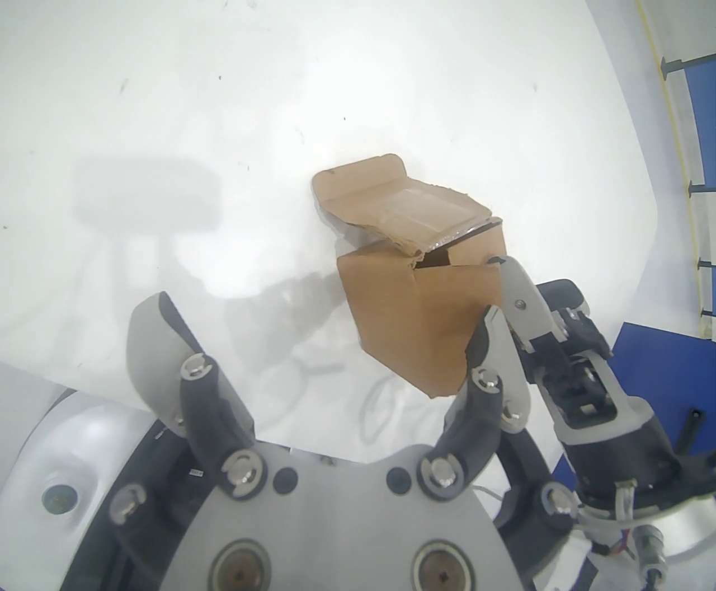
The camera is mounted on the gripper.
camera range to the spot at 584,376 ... 13 cm
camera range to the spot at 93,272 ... 14 cm
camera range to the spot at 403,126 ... 20 cm
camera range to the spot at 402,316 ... 15 cm
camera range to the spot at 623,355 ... 47 cm
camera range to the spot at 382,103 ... 19 cm
